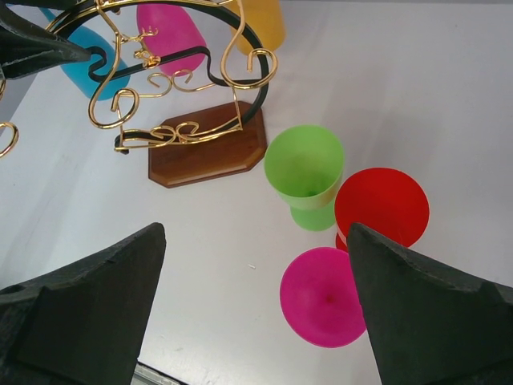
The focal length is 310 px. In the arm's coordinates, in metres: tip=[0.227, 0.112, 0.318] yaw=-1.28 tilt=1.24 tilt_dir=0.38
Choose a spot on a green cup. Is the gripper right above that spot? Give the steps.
Green cup: at (303, 162)
Spot straight below the gripper: (294, 263)
Offset right in the picture ≈ 0.007 m
Offset up in the picture ≈ 0.126 m
Picture right, in the arm's axes = (cos(yaw), sin(yaw)) = (cos(-1.28), sin(-1.28)) = (0.287, -0.958)
Picture up, in the arm's axes = (-sin(yaw), cos(yaw)) = (0.958, 0.287)
Move = offset right × picture right + offset up × picture up = 0.007 × (0.287, -0.958) + 0.126 × (0.958, 0.287) = (0.123, 0.029) m
Goal = tip + move = (0.227, 0.112) + (0.123, 0.029) = (0.350, 0.141) m
Length of the move = √(0.123² + 0.029²) = 0.126 m
Lined up (within 0.02 m)? 0.126 ≥ 0.02, so no
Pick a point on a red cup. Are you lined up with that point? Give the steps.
Red cup: at (380, 198)
Spot straight below the gripper: (294, 263)
Offset right in the picture ≈ 0.085 m
Offset up in the picture ≈ 0.064 m
Picture right, in the arm's axes = (cos(yaw), sin(yaw)) = (cos(-1.28), sin(-1.28)) = (0.287, -0.958)
Picture up, in the arm's axes = (-sin(yaw), cos(yaw)) = (0.958, 0.287)
Move = offset right × picture right + offset up × picture up = 0.085 × (0.287, -0.958) + 0.064 × (0.958, 0.287) = (0.086, -0.063) m
Goal = tip + move = (0.227, 0.112) + (0.086, -0.063) = (0.313, 0.049) m
Length of the move = √(0.086² + (-0.063)²) = 0.107 m
Lined up (within 0.02 m)? 0.107 ≥ 0.02, so no
